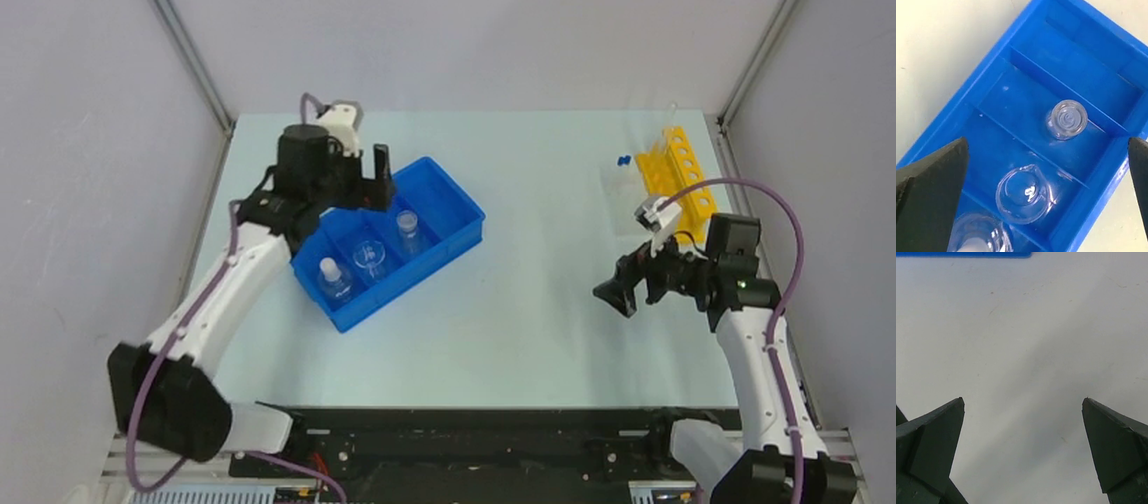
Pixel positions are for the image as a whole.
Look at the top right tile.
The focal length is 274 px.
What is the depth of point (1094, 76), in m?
0.396
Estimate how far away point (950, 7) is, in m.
0.386
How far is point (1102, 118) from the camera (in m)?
0.349
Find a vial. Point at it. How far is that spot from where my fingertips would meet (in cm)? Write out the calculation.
Where the fingertips would meet: pixel (1047, 145), depth ≈ 14.9 cm
Vial: pixel (1065, 119), depth ≈ 29.0 cm
Forward = object depth − fingertip depth = 29.0 − 14.9 = 14.1 cm
Right of the fingertips ≈ 1.7 cm
Down from the fingertips ≈ -1.1 cm
Distance = √(forward² + right² + down²) = √(14.1² + 1.7² + (-1.1)²) = 14.2 cm
